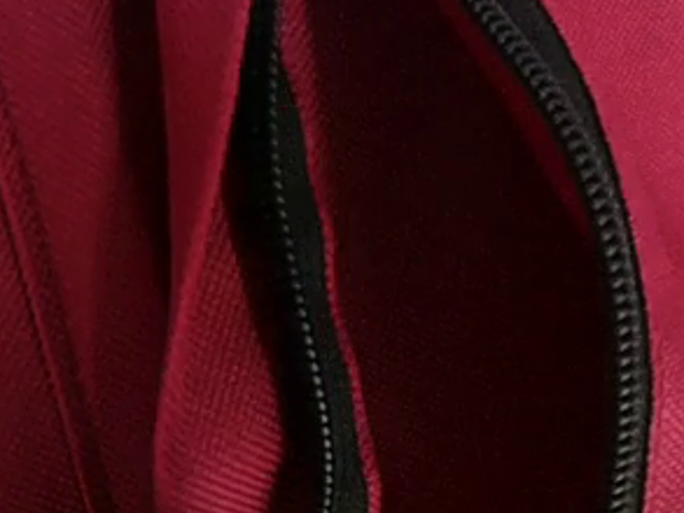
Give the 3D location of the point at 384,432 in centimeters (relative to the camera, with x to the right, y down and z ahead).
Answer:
(0.6, 2.4, 10.9)

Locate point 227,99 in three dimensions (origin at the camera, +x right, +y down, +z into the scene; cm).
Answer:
(-1.3, -1.8, 8.9)

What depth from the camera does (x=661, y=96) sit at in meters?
0.142

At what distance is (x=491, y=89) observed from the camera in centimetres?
9.6

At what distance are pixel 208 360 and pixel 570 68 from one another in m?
0.057

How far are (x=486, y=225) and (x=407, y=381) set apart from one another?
0.024 meters

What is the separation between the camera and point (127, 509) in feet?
0.331

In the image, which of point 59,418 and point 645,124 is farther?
point 645,124

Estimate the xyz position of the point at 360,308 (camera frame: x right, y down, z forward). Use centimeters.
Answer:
(0.3, 0.7, 10.8)

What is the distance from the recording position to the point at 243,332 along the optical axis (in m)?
0.099

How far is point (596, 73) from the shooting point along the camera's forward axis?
13.3cm

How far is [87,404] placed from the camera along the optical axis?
0.100 metres

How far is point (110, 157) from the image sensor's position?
0.328 feet

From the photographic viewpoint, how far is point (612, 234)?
0.091 m

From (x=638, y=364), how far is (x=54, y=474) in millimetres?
76

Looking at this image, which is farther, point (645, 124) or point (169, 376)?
point (645, 124)

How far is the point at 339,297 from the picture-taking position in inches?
4.25

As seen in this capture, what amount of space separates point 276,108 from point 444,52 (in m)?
0.023

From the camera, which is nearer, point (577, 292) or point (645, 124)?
point (577, 292)

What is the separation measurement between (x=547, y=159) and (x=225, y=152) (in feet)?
0.127

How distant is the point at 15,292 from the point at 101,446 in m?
0.024
